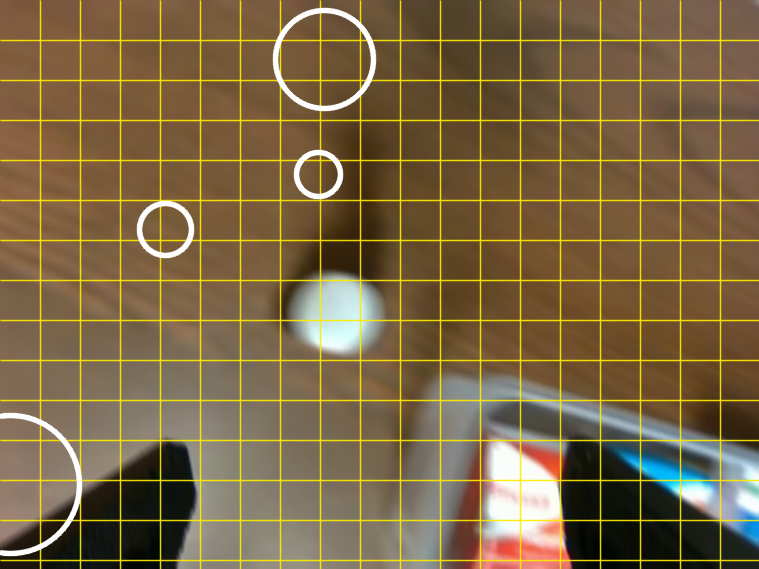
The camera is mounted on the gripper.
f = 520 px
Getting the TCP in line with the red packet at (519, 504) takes 83 mm right and 154 mm down.
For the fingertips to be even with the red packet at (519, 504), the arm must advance 123 mm.
